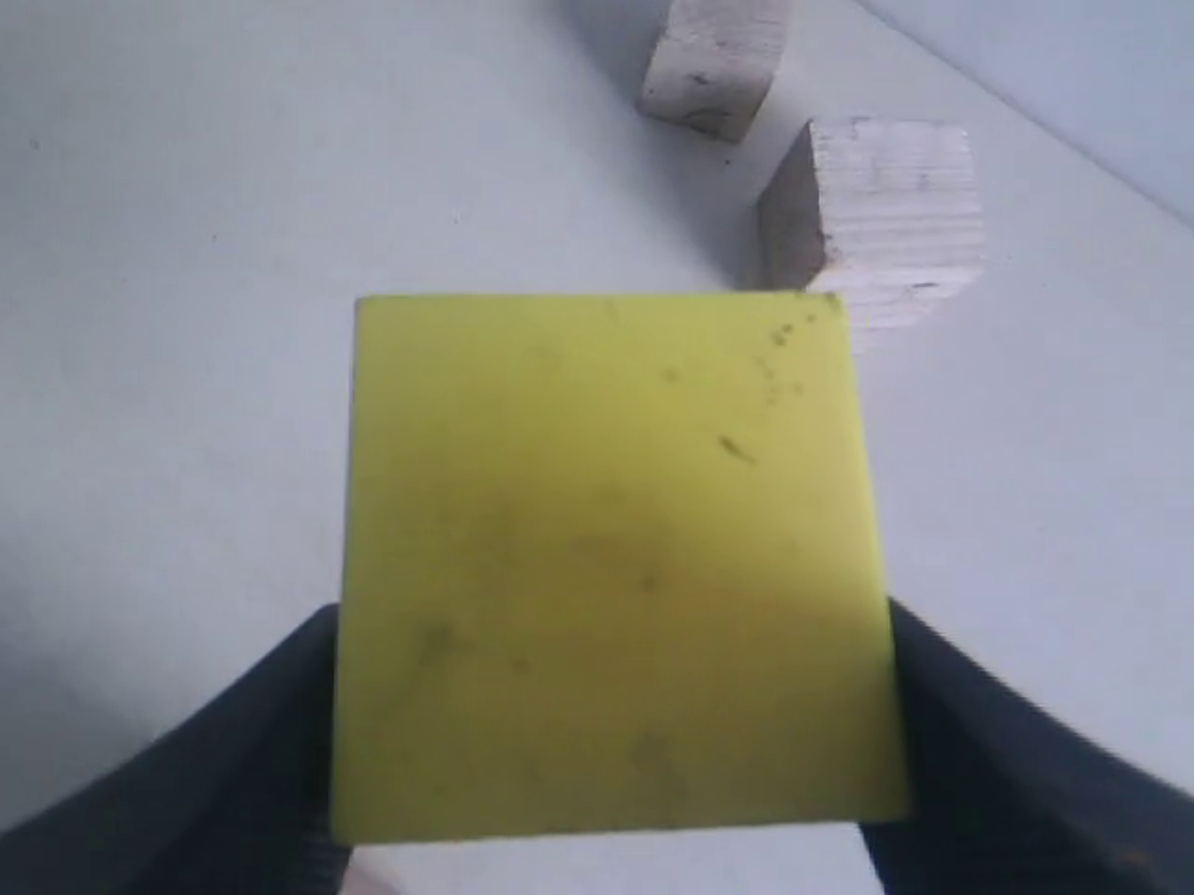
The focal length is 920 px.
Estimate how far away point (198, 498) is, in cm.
26.4
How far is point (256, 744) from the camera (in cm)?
8.4
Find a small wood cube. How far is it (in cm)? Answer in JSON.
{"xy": [868, 209], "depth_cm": 26.7}
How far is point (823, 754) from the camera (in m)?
0.10
